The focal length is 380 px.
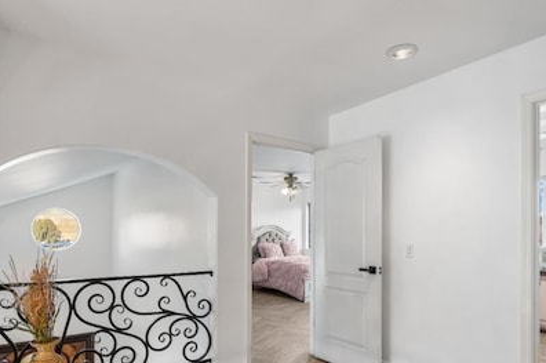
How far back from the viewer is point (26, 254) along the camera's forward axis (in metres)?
6.56

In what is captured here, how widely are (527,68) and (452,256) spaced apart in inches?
53.0

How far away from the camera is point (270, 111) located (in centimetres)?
354

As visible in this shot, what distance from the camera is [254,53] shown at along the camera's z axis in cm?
272

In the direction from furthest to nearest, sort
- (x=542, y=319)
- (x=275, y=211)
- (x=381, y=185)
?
(x=275, y=211) > (x=542, y=319) > (x=381, y=185)

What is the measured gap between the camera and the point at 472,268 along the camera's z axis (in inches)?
104

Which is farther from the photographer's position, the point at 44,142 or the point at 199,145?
the point at 199,145

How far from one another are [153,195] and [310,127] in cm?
290

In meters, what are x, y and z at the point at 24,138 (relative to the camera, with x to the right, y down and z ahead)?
(-1.55, -0.25, 2.46)

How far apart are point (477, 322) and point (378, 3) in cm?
218

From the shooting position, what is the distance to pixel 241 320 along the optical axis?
316cm

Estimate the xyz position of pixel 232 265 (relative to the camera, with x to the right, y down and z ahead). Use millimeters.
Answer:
(-343, 730, 3161)

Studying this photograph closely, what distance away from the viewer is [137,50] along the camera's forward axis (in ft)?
8.92

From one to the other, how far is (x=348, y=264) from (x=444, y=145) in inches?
51.6

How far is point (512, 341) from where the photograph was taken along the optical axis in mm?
2336

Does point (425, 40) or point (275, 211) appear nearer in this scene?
point (425, 40)

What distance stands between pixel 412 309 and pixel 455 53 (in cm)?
196

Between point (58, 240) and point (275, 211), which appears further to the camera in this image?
point (275, 211)

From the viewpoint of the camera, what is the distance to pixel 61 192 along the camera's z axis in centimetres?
715

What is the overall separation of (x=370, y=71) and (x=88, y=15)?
1908 millimetres

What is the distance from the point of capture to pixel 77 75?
2.71 meters

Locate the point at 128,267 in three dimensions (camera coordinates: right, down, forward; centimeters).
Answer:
(-244, 148, 634)

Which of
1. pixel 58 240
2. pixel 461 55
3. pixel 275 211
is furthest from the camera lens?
pixel 275 211
